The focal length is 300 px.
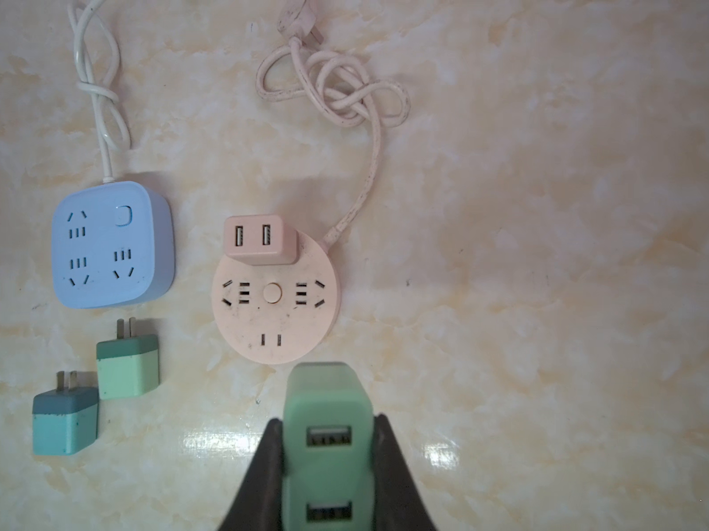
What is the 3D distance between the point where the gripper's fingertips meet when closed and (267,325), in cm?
14.0

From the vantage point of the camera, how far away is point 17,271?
10.35 inches

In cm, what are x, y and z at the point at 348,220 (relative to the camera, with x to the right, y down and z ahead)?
(-0.6, -3.4, 24.1)

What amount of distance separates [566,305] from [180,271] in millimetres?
321

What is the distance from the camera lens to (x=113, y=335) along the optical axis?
0.254 m

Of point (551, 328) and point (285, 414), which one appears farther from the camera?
point (551, 328)

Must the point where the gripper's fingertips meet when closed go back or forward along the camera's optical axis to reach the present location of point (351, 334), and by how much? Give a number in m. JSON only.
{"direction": "forward", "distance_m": 0.154}

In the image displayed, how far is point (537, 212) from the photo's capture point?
254mm

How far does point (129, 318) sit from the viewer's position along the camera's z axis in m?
0.254

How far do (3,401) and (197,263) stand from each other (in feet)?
0.754

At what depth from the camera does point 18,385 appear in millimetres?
252

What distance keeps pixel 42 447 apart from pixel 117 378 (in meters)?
0.085

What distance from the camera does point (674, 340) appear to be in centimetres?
24.2

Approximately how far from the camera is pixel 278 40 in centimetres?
27.7

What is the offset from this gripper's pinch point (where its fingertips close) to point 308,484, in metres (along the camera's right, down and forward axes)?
(0.000, -0.003, -0.026)

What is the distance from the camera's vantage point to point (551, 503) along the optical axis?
9.16 inches

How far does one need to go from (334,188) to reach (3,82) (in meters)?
0.382

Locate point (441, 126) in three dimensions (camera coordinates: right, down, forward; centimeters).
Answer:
(7.2, -11.1, 26.3)

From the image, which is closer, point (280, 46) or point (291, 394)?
point (291, 394)

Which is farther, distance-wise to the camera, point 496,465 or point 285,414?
point 496,465

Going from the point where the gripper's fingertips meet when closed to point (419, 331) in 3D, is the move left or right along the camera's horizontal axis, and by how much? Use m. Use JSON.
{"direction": "right", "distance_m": 0.062}

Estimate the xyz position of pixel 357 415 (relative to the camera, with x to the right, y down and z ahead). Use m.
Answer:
(0.000, 0.037, 0.079)

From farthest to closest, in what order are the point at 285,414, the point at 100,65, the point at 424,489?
the point at 100,65
the point at 424,489
the point at 285,414

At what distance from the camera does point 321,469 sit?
0.072 metres

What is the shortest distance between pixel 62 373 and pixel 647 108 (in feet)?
1.743

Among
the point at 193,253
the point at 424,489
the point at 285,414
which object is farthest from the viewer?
the point at 193,253

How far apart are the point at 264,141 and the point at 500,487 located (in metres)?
0.327
